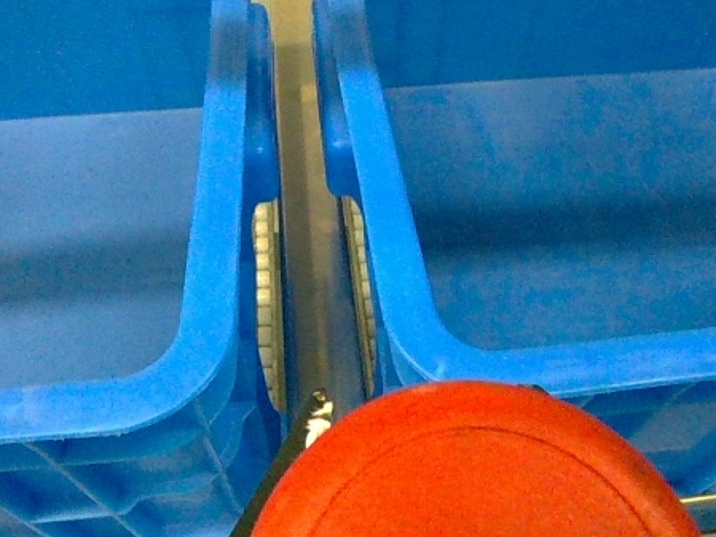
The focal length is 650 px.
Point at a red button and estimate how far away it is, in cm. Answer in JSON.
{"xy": [485, 525], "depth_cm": 6.1}
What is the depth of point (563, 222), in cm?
40.5
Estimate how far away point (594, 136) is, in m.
0.446
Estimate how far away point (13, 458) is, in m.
0.167
